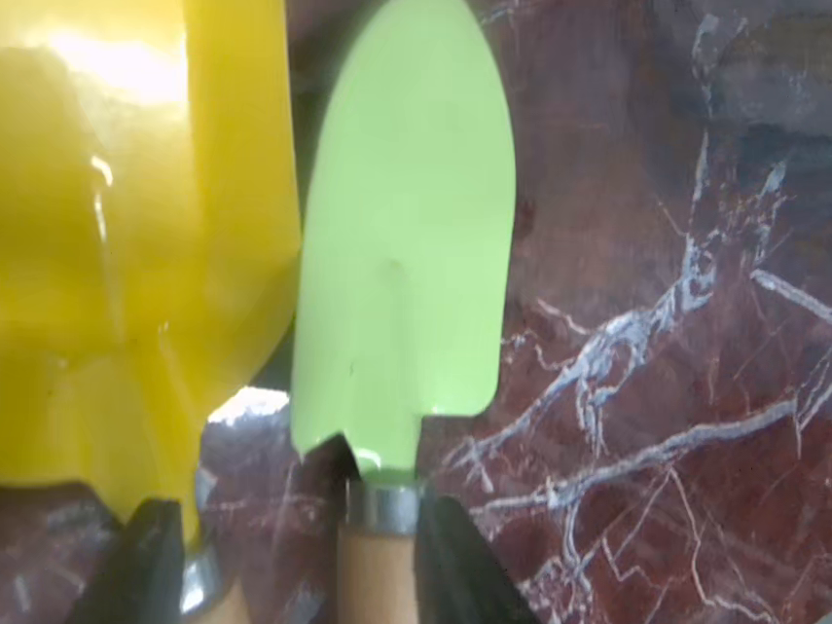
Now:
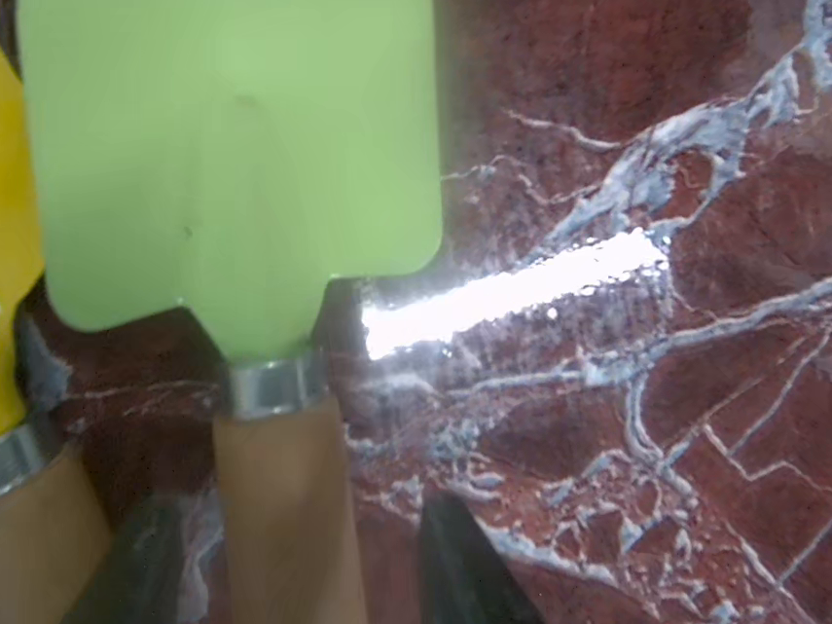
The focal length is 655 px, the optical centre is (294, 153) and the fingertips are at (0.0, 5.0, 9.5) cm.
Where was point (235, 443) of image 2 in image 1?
[380, 554]
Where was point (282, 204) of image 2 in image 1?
[411, 354]
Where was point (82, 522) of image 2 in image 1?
out of view
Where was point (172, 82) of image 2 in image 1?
[357, 243]
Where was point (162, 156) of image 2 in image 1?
[343, 304]
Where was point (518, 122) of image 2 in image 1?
[542, 307]
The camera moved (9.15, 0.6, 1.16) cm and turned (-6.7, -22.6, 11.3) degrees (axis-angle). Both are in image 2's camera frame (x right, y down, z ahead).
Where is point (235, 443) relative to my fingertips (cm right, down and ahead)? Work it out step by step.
In image 1: (380, 554)
Lens distortion: small
Corrected for the turn = (380, 554) rotated by (6.7, 22.6, -11.3) degrees = (739, 457)
Disparity in x = 739 - 235 = 504 px
Pixels from centre = 739 - 294 = 445 px
Depth = (focal length * move right - pixels from centre * move ahead) / disparity = (655 * 9.15 - 445 * 1.16) / 504 = (5993.25 - 516.2) / 504 = 5477.05 / 504 = 10.9 cm
Right of the camera ~ -1.0 cm
Down from the camera ~ 4.5 cm
From the fingertips = (right, down, depth) - fingertips = (-1.0, 4.5, 10.9) - (0.0, 5.0, 9.5) = (-1.0, -0.5, 1.4) cm
Between the fingers? maybe
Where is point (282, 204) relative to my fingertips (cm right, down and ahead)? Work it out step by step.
In image 1: (411, 354)
Lens distortion: small
Corrected for the turn = (411, 354) rotated by (6.7, 22.6, -11.3) degrees = (743, 242)
Disparity in x = 743 - 282 = 461 px
Pixels from centre = 743 - 294 = 449 px
Depth = (focal length * move right - pixels from centre * move ahead) / disparity = (655 * 9.15 - 449 * 1.16) / 461 = (5993.25 - 520.84) / 461 = 5472.41 / 461 = 11.9 cm
Right of the camera = (x - centre x) * depth / focal length = (282 - 294) * 11.9 / 655 = -0.2 cm
Down from the camera = (y - centre y) * depth / focal length = (204 - 153) * 11.9 / 655 = 0.9 cm
From the fingertips = (right, down, depth) - fingertips = (-0.2, 0.9, 11.9) - (0.0, 5.0, 9.5) = (-0.2, -4.1, 2.4) cm
Between the fingers? no
